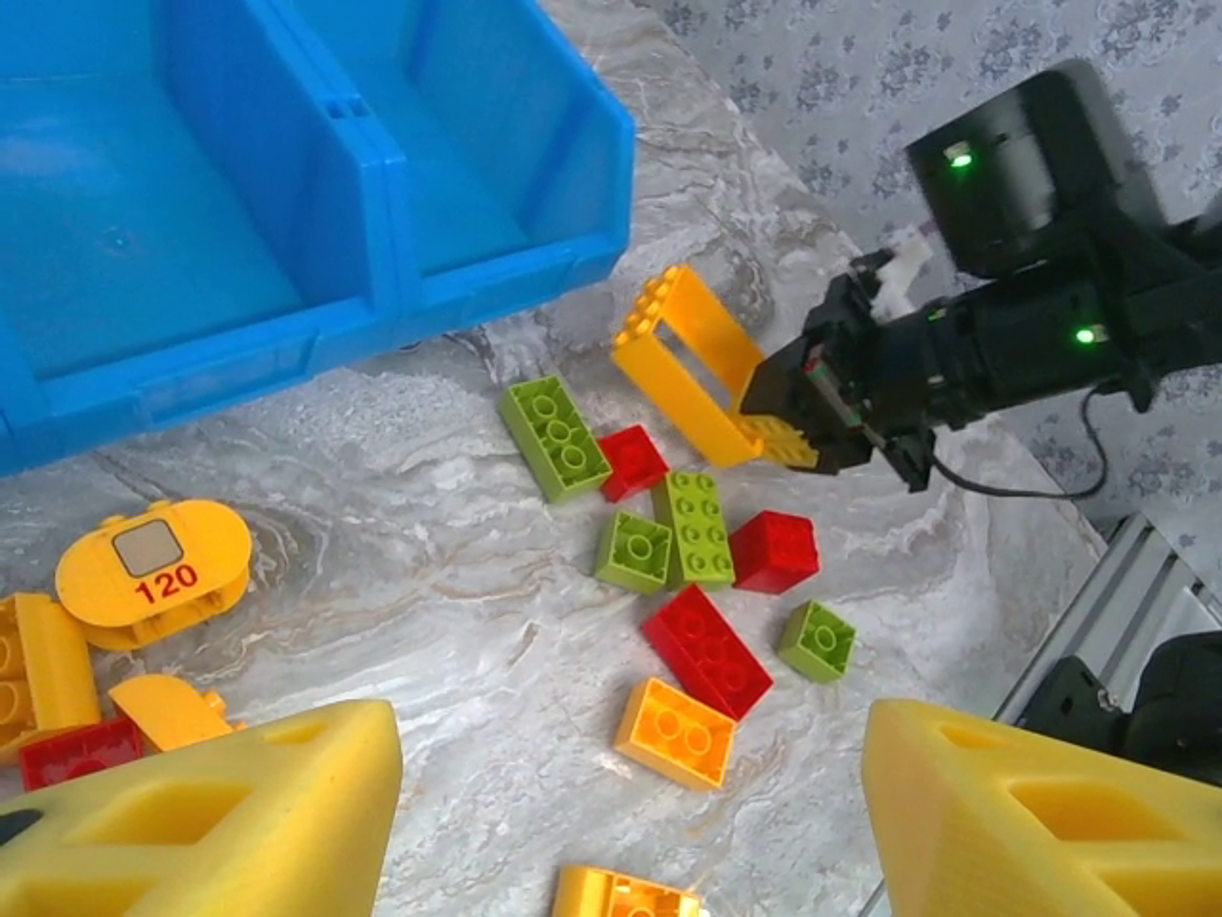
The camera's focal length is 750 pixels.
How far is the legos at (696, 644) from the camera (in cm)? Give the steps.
Physical size ≈ 6.6 cm
Edges: (664, 604), (749, 711)
Size in the image = √((749 - 664)² + (711 - 604)²) = 137 px
Distance from the camera = focal length × physical size / size in the image = 750 × 6.6 / 137 = 36.1 cm
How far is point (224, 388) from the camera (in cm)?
31.5
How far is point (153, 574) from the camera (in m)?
0.269
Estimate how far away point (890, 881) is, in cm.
8.5
